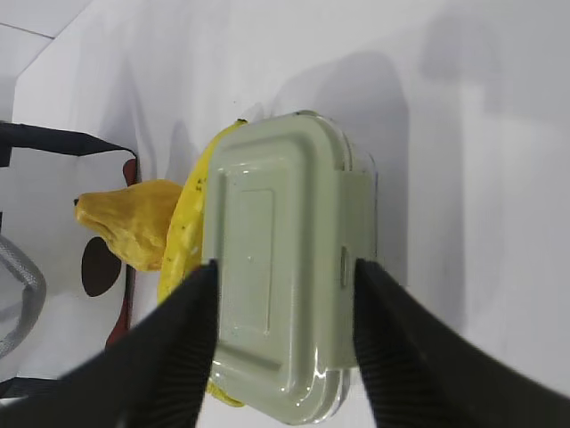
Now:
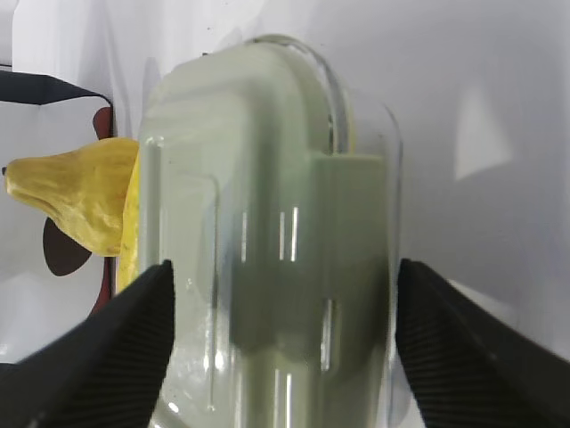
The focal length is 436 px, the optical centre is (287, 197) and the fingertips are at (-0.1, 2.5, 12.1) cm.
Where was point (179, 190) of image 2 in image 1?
[243, 200]
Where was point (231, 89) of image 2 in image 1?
[284, 139]
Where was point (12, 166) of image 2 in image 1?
[84, 197]
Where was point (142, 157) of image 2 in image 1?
[211, 183]
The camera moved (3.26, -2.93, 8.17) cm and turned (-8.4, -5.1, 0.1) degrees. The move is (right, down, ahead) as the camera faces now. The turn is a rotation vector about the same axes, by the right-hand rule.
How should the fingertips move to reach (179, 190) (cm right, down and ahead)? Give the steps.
Same point in image 1: (243, 200)
Lens distortion: small
Corrected for the turn = (243, 200) rotated by (8.4, 5.1, -0.1) degrees = (282, 136)
Shift in x = 282 - 179 = 103 px
Pixels from centre = 282 - 287 = -5 px
Depth = (focal length * move right - pixels from centre * move ahead) / shift = (436 * 3.26 - (-5) * 8.17) / 103 = (1421.36 - (-40.85)) / 103 = 1462.21 / 103 = 14.2 cm
Right of the camera = (x - centre x) * depth / focal length = (179 - 287) * 14.2 / 436 = -3.5 cm
Down from the camera = (y - centre y) * depth / focal length = (190 - 197) * 14.2 / 436 = -0.2 cm
Offset = (right, down, depth) - fingertips = (-3.5, -0.2, 14.2) - (-0.1, 2.5, 12.1) = (-3.4, -2.7, 2.1) cm
Is that point where the fingertips would close? no
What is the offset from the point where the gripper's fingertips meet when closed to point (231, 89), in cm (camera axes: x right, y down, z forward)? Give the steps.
Same point in image 1: (284, 139)
Lens distortion: small
Corrected for the turn = (284, 139) rotated by (8.4, 5.1, -0.1) degrees = (323, 72)
Shift in x = 323 - 231 = 92 px
Pixels from centre = 323 - 287 = 36 px
Depth = (focal length * move right - pixels from centre * move ahead) / shift = (436 * 3.26 - 36 * 8.17) / 92 = (1421.36 - 294.12) / 92 = 1127.24 / 92 = 12.3 cm
Right of the camera = (x - centre x) * depth / focal length = (231 - 287) * 12.3 / 436 = -1.6 cm
Down from the camera = (y - centre y) * depth / focal length = (89 - 197) * 12.3 / 436 = -3.0 cm
Offset = (right, down, depth) - fingertips = (-1.6, -3.0, 12.3) - (-0.1, 2.5, 12.1) = (-1.5, -5.5, 0.2) cm
Is that point where the fingertips would close? no
